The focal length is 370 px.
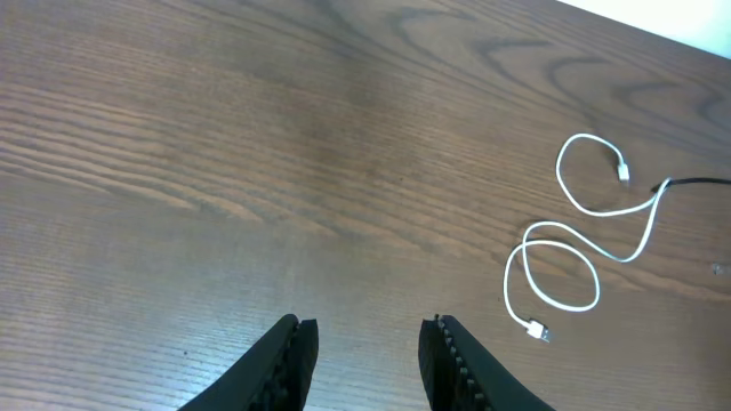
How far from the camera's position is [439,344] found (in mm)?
86

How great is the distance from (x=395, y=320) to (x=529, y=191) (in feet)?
0.697

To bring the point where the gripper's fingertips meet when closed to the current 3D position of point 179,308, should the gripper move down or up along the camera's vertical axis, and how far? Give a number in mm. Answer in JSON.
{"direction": "down", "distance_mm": 58}

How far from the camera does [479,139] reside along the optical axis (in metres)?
0.422

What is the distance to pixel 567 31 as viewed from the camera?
47.5 centimetres

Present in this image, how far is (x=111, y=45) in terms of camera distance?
1.146 ft

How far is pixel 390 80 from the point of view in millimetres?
408

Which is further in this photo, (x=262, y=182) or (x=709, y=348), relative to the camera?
(x=709, y=348)

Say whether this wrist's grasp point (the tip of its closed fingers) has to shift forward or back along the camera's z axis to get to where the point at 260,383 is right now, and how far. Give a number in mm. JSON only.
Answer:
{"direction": "back", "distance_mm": 32}

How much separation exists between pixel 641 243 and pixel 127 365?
0.563m

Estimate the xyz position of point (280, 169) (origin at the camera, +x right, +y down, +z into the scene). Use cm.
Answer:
(-8.7, -3.6, 36.7)

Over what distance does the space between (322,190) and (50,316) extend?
0.253 metres

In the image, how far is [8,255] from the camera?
30.6 centimetres

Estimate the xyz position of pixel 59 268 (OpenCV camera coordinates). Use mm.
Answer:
(-263, 54, 313)

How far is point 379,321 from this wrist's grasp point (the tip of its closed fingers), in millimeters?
282

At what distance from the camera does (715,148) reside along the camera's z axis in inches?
19.71

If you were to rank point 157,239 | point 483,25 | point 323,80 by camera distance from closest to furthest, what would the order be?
point 157,239 < point 323,80 < point 483,25

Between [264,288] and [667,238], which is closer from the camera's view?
[264,288]

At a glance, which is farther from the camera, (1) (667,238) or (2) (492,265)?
(1) (667,238)

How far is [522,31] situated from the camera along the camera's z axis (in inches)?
18.05

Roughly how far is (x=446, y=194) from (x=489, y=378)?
347 mm

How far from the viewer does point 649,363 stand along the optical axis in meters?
0.426

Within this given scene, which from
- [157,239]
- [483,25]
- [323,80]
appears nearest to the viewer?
[157,239]

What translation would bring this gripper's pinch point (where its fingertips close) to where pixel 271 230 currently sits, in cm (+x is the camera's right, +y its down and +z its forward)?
(-9.2, -1.1, 26.1)

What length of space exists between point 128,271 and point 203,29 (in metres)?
0.245

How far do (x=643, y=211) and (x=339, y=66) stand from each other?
40.9cm

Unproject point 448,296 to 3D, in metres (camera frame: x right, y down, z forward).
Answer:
(0.083, 0.094, 0.385)
